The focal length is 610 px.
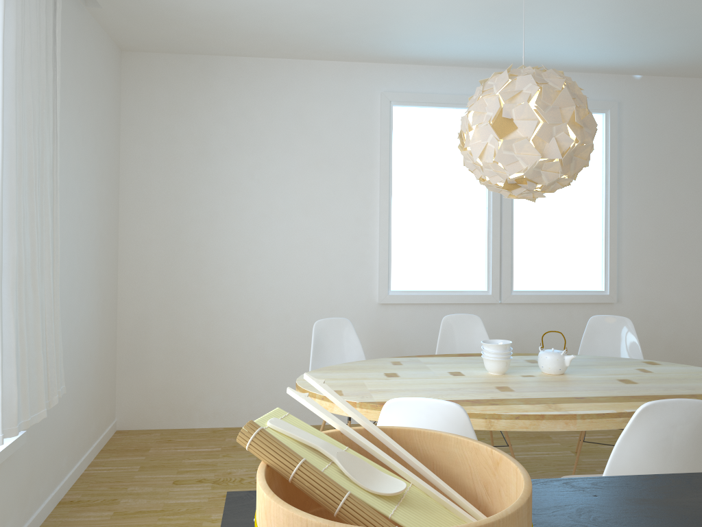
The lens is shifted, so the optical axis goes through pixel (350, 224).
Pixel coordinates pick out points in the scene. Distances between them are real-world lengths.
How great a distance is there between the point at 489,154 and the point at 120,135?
9.20 ft

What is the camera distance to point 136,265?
4.34m

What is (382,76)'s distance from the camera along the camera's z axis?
4.58m

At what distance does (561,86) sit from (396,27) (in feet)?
4.71

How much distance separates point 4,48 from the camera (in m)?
2.37

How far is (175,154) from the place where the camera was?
4382 mm

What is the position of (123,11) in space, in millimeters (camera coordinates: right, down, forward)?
(-1332, -1253, 3557)

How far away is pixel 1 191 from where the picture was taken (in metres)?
2.29

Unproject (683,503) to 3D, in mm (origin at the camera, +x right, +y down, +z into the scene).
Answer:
(581, 485, 1059)

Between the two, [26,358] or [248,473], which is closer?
[26,358]

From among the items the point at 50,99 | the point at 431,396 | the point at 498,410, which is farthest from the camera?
the point at 50,99

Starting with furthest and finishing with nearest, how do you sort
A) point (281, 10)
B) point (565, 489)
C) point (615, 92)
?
point (615, 92) → point (281, 10) → point (565, 489)

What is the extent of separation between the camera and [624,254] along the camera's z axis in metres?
4.80

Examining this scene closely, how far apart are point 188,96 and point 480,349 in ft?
8.87

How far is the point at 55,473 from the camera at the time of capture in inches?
123

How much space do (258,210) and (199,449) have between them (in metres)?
1.68

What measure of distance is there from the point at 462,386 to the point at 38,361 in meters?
1.83

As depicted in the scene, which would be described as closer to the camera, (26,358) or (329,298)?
(26,358)

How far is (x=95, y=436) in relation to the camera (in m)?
3.83

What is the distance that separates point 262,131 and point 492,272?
6.66ft

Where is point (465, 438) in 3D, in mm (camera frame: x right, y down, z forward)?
(183, 342, 972)

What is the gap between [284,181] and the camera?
4.48 m

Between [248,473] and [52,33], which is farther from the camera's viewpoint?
[248,473]
